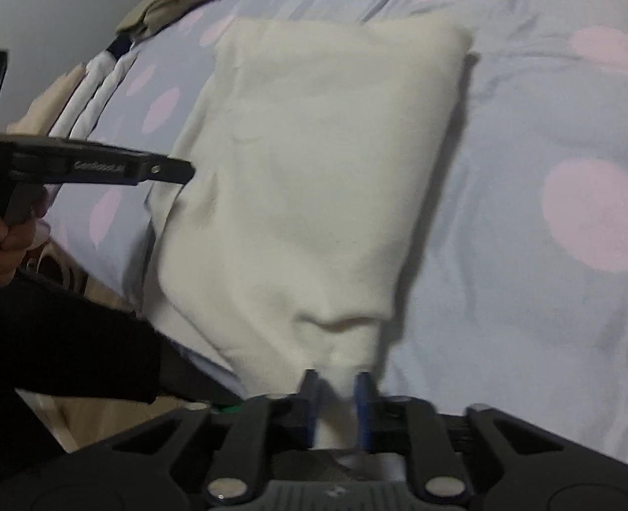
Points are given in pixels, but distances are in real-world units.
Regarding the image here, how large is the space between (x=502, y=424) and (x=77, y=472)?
3.73 inches

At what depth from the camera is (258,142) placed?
0.225 meters

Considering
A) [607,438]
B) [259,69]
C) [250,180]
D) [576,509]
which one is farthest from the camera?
[259,69]

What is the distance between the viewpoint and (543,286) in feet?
0.490

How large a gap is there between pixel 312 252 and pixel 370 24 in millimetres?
182

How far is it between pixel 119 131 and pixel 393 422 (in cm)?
55.9

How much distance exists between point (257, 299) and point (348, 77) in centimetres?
14.2

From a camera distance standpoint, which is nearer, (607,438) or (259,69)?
(607,438)

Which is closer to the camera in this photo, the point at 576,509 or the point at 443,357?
the point at 576,509

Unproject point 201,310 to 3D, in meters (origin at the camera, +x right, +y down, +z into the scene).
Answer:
(-0.062, 0.029, 0.197)

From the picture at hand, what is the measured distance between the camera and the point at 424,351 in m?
0.163

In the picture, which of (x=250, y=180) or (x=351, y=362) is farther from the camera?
(x=250, y=180)

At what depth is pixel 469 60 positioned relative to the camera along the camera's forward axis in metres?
0.228

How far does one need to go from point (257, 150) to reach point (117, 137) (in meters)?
0.383

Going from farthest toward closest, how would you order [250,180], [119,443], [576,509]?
[250,180] → [119,443] → [576,509]

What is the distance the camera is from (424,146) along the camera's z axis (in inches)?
7.19

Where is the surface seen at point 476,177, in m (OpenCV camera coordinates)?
(0.088, -0.044, 0.186)

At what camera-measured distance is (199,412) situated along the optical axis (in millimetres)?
83

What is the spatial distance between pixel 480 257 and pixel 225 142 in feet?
0.592

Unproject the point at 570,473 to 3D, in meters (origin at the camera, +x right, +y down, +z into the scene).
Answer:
(0.048, 0.039, 0.048)

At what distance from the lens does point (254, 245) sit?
7.72 inches

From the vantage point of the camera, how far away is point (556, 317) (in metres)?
0.142

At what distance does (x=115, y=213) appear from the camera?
0.384 metres
